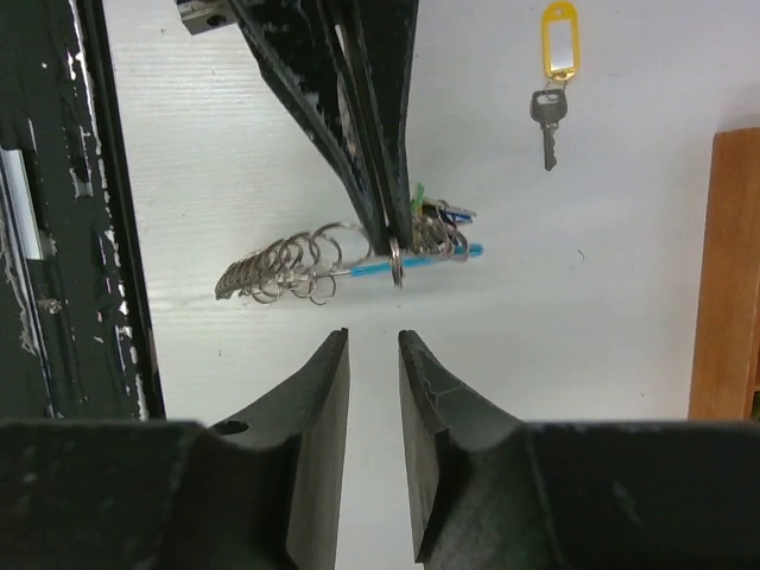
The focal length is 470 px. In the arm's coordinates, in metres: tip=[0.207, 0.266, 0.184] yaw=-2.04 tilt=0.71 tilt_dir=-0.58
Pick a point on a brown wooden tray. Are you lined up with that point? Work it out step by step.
Brown wooden tray: at (734, 273)
Where the gripper would land, going straight down: (352, 263)
Error right in the picture ≈ 0.259 m
Error up in the picture ≈ -0.005 m
Picture right, in the arm's axes = (cos(yaw), sin(yaw)) = (cos(-2.04), sin(-2.04)) = (-0.452, -0.892)
Picture up, in the arm's axes = (-sin(yaw), cos(yaw)) = (0.892, -0.452)
Move = error right × picture right + error up × picture up = 0.259 × (-0.452, -0.892) + (-0.005) × (0.892, -0.452) = (-0.122, -0.229) m
New position = tip + move = (0.207, 0.266) + (-0.122, -0.229) = (0.085, 0.037) m
Length of the move = √((-0.122)² + (-0.229)²) = 0.259 m
Lined up (within 0.02 m)? 0.259 ≥ 0.02, so no
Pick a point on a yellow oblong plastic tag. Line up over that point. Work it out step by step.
Yellow oblong plastic tag: at (559, 43)
Where the gripper would land, going straight down: (352, 263)
Error right in the picture ≈ 0.136 m
Error up in the picture ≈ 0.144 m
Picture right, in the arm's axes = (cos(yaw), sin(yaw)) = (cos(-2.04), sin(-2.04)) = (-0.452, -0.892)
Picture up, in the arm's axes = (-sin(yaw), cos(yaw)) = (0.892, -0.452)
Move = error right × picture right + error up × picture up = 0.136 × (-0.452, -0.892) + 0.144 × (0.892, -0.452) = (0.067, -0.186) m
New position = tip + move = (0.207, 0.266) + (0.067, -0.186) = (0.274, 0.080) m
Length of the move = √(0.067² + (-0.186)²) = 0.198 m
Lined up to begin with (within 0.02 m)? 0.198 ≥ 0.02, so no
